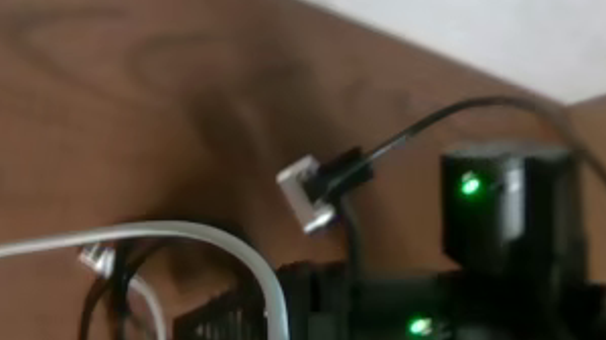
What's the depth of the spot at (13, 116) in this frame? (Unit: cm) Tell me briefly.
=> The spot at (13, 116) sits 41.0 cm from the camera.
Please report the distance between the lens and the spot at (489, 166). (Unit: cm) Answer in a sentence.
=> From the viewpoint of this photo, the spot at (489, 166) is 34.3 cm away.
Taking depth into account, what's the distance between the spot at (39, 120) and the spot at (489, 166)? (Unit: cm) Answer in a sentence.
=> The straight-line distance between the spot at (39, 120) and the spot at (489, 166) is 28.1 cm.
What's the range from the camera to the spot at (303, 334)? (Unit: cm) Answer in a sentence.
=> The estimated depth of the spot at (303, 334) from the camera is 35.1 cm.
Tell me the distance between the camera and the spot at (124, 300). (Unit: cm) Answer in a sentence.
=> The z-distance from the camera to the spot at (124, 300) is 43.7 cm.
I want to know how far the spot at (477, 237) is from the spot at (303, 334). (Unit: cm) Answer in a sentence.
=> The vector from the spot at (477, 237) to the spot at (303, 334) has a length of 10.6 cm.
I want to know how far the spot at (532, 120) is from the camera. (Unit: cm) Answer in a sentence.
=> The estimated depth of the spot at (532, 120) from the camera is 97.6 cm.
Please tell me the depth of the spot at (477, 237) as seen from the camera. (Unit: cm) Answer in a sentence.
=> In camera coordinates, the spot at (477, 237) has a depth of 35.1 cm.
